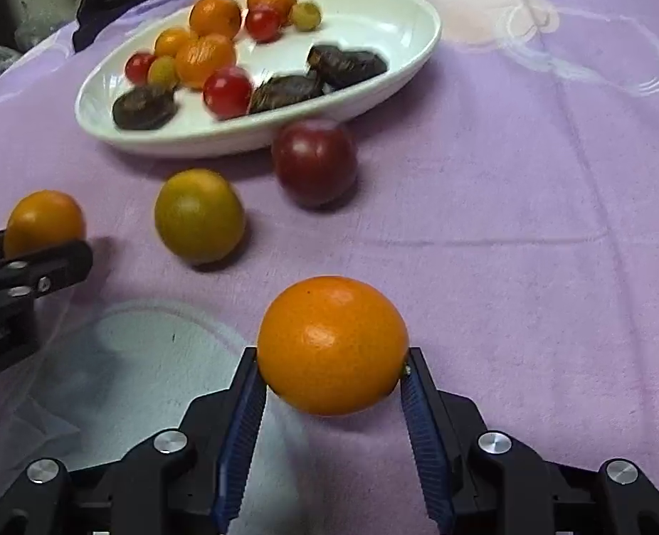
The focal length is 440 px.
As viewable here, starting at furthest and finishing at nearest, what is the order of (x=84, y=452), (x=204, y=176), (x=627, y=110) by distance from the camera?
1. (x=627, y=110)
2. (x=204, y=176)
3. (x=84, y=452)

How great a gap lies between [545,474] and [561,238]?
128 millimetres

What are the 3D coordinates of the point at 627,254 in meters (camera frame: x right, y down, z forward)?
(0.127, -0.004, 0.156)

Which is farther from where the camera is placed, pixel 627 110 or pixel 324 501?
pixel 627 110

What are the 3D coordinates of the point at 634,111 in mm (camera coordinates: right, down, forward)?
(185, -93, 207)

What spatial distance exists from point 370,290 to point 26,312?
96 mm

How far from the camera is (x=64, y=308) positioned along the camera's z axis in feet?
0.60

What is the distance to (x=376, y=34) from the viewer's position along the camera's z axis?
0.29m

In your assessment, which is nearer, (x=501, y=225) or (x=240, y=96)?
(x=501, y=225)

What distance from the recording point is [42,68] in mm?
406

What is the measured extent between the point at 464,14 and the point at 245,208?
0.842 feet

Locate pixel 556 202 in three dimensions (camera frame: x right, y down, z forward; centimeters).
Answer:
(10.4, -2.9, 18.0)

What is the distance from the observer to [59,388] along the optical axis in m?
0.15

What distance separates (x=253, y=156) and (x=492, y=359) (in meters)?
0.16

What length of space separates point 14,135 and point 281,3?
26.5 centimetres

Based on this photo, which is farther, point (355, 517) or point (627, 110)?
point (627, 110)

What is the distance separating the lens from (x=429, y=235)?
180mm

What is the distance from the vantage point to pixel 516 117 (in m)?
0.22

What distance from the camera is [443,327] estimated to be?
153 mm

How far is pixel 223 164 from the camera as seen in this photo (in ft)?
0.75

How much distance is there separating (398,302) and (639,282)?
0.10 m

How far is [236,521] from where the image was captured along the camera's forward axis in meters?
0.12

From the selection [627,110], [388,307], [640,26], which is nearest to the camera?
[388,307]
